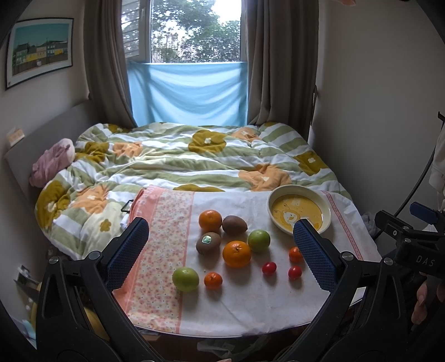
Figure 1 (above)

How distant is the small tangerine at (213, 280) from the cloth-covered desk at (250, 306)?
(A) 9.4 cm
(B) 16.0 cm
A
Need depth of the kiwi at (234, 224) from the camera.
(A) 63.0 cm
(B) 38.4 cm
B
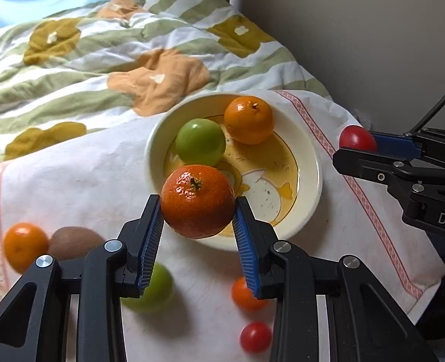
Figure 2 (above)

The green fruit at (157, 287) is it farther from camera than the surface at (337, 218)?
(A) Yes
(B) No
B
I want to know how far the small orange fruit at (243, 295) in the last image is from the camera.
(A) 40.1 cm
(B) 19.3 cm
B
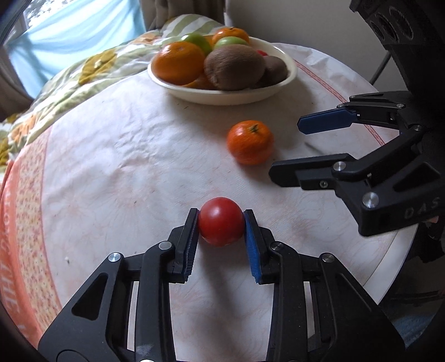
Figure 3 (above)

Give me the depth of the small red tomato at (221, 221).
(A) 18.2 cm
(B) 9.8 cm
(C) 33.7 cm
B
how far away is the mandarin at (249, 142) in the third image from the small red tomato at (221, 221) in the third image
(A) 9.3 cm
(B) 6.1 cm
B
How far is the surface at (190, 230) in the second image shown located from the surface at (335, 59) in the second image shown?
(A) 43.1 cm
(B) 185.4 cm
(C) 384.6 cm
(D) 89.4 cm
D
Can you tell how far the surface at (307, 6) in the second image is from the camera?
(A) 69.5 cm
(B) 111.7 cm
A
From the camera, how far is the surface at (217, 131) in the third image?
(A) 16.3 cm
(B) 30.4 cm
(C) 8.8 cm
A
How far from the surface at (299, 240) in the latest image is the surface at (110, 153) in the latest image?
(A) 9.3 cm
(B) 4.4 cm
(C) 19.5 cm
C
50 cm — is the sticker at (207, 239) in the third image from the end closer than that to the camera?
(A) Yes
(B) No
A
